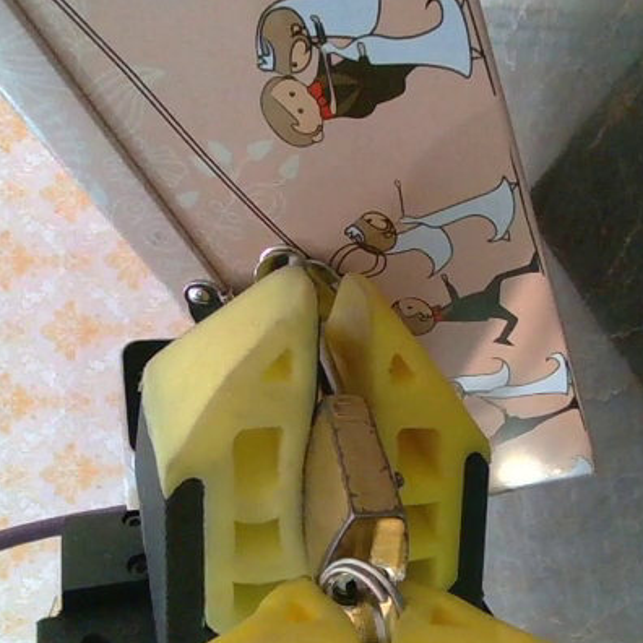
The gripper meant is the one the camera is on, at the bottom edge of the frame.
how far left right up down to get on the pink tin @ (393, 192)
(in centimetres) Format: JSON Count right and up as positive.
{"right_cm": 0, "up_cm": 5}
Need the vertical delta between the gripper's pointing axis and the padlock @ (353, 476) in tool coordinates. (in centimetres) Format: JSON Count up as positive.
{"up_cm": 2}
Vertically, in the gripper's view, how far is the key @ (371, 595) from the jaws' center line (centimetres)? Format: JSON Count up as positive.
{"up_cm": 1}
how far do I still have to push forward to be even with the pink tin @ (393, 192)
(in centimetres) Format: JSON
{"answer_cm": 5}
